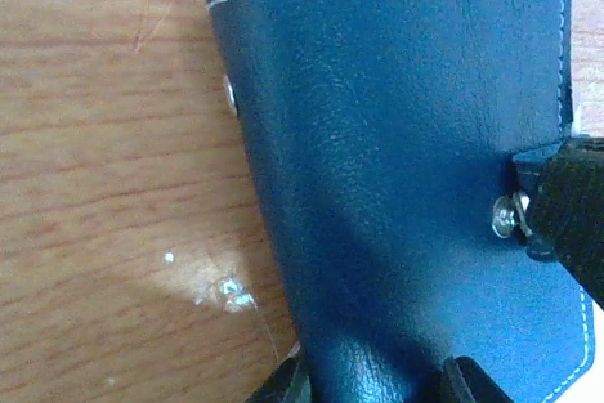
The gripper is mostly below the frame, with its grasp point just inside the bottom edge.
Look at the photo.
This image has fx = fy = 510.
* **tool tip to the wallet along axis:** 0.6cm
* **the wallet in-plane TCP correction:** right 0.2cm, then up 5.8cm
